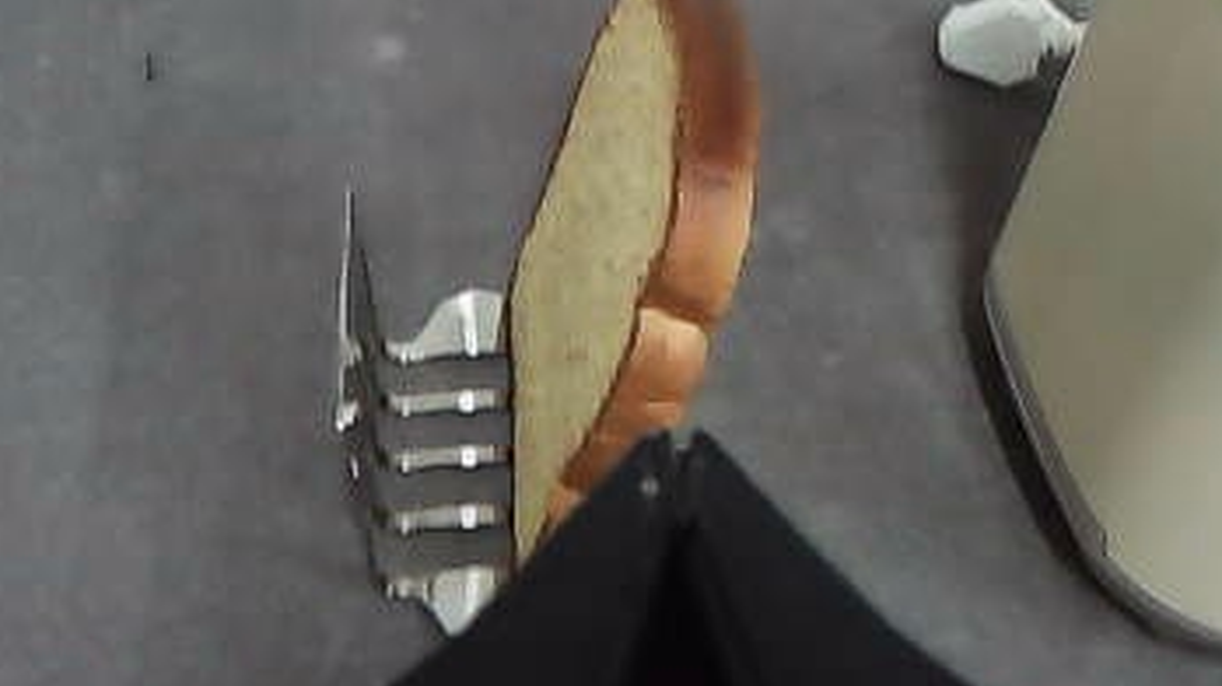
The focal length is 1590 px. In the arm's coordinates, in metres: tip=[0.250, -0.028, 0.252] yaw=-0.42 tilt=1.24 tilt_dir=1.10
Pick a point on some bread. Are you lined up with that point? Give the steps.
Bread: pixel (628, 239)
Spot straight below the gripper: below the picture
Offset right in the picture ≈ 0.009 m
Offset up in the picture ≈ 0.178 m
Picture right, in the arm's axes = (cos(yaw), sin(yaw)) = (cos(-0.42), sin(-0.42)) = (0.913, -0.408)
Picture up, in the arm's axes = (-sin(yaw), cos(yaw)) = (0.408, 0.913)
Move = offset right * picture right + offset up * picture up = 0.009 * (0.913, -0.408) + 0.178 * (0.408, 0.913) = (0.081, 0.159) m
New position = tip + move = (0.250, -0.028) + (0.081, 0.159) = (0.331, 0.131) m
Length of the move = sqrt(0.081^2 + 0.159^2) = 0.178 m
Lined up (within 0.02 m)? 0.178 >= 0.02, so no
